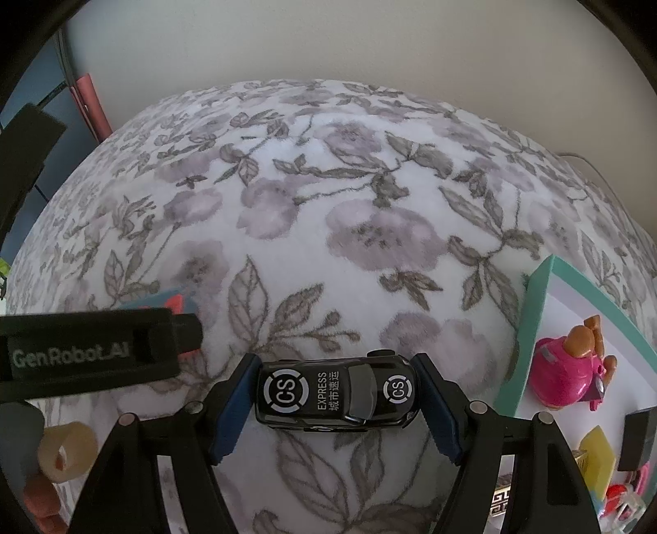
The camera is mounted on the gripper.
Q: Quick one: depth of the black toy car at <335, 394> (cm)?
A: 8.7
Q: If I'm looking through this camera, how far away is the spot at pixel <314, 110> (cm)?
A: 25.1
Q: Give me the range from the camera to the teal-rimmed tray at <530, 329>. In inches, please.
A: 3.9
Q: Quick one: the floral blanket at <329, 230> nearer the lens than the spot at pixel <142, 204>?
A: Yes
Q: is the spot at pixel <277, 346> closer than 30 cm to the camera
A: Yes
